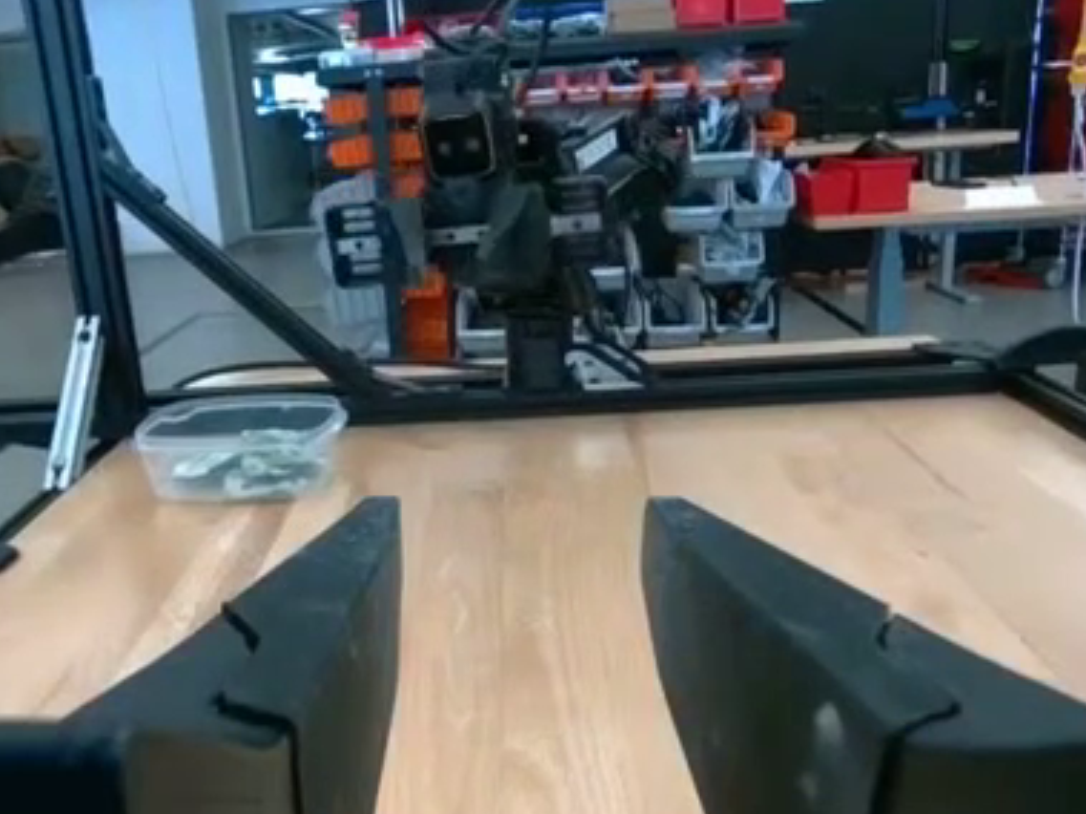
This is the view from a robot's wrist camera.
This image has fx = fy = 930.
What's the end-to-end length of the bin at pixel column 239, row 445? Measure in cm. The longest side of the bin at pixel column 239, row 445 is approximately 13.5 centimeters.
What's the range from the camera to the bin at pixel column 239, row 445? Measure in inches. The camera sees the bin at pixel column 239, row 445 at a depth of 25.5 inches.
